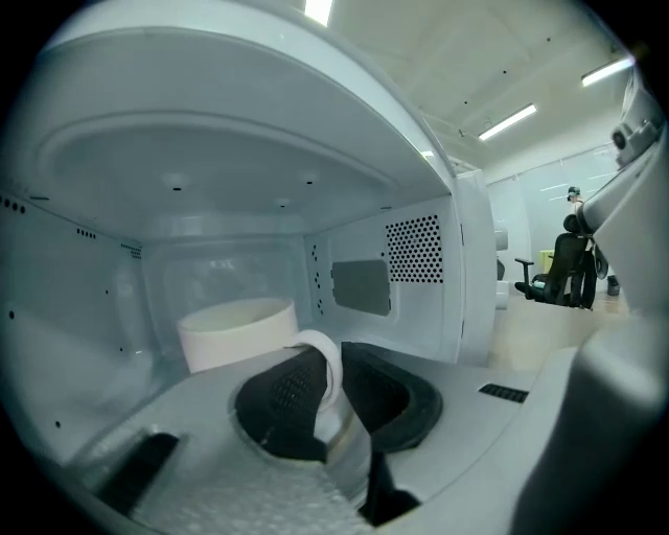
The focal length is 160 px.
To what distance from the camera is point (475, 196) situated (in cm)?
12.7

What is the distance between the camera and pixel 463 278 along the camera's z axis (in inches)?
5.47

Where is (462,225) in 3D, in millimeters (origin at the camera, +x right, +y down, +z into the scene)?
(138, -43, 140)

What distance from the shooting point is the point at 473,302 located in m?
0.138

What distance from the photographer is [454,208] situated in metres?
0.132

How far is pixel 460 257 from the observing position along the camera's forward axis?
0.444 feet

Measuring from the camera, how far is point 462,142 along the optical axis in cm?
240.9

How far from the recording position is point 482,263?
13.0 cm

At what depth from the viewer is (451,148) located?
8.527 ft

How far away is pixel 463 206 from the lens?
5.35 inches

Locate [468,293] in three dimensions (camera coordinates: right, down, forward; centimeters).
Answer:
(14.6, 3.1, 14.1)
